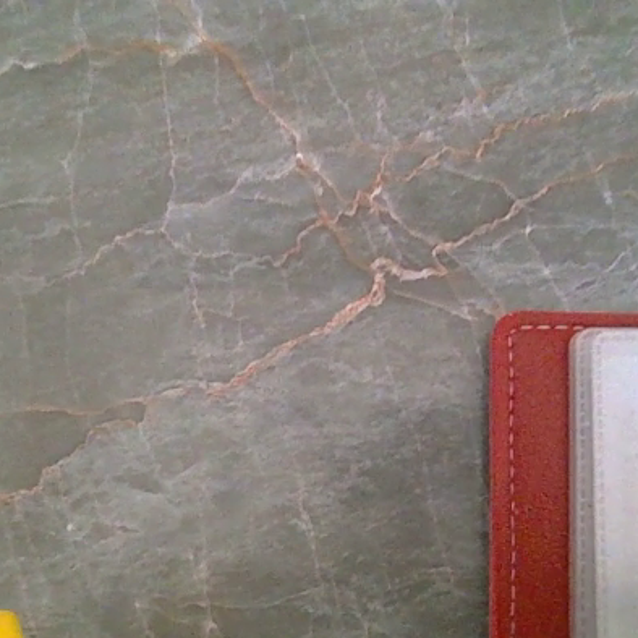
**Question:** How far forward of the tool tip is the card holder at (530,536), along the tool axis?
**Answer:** Around 22 mm.

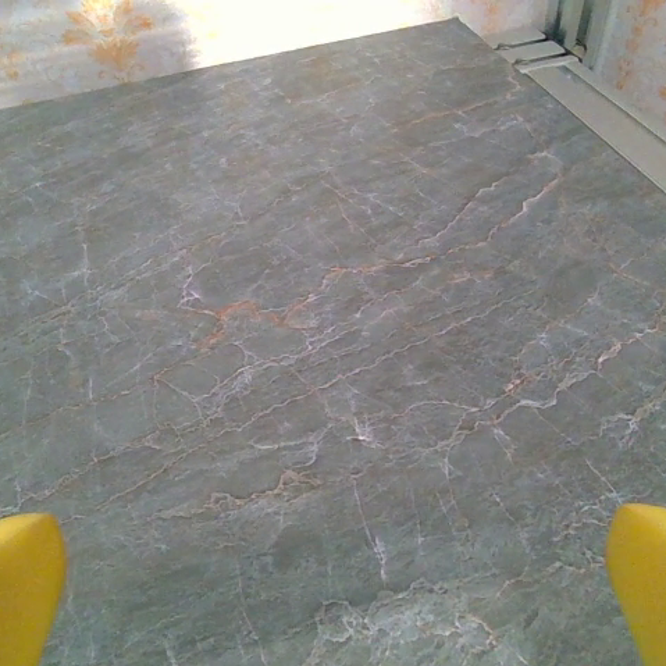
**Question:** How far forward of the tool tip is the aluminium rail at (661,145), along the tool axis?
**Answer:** Around 257 mm.

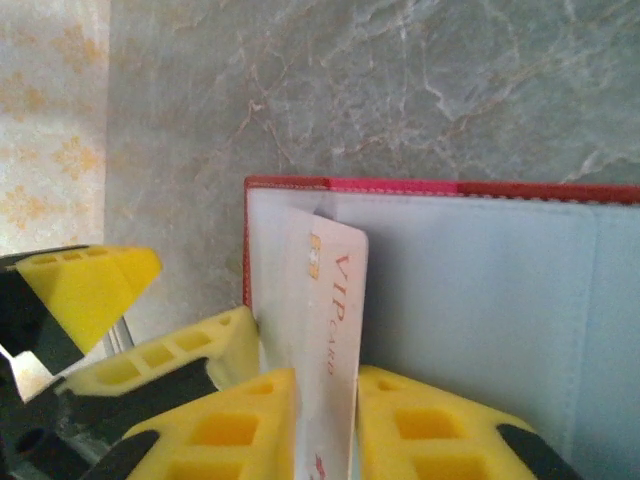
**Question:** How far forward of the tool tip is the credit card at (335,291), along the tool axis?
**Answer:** Around 8 mm.

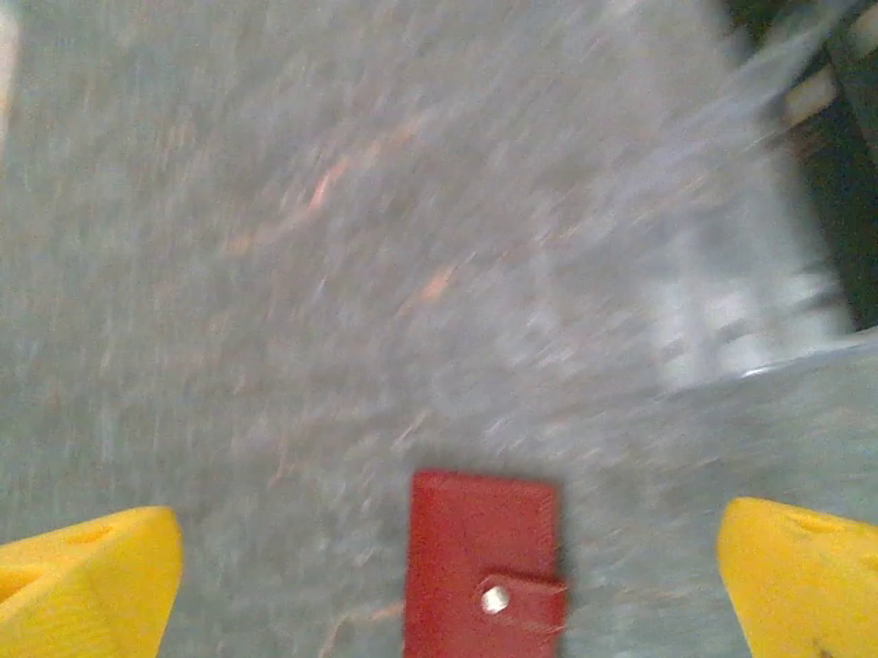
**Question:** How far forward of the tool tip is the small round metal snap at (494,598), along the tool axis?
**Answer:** Around 101 mm.

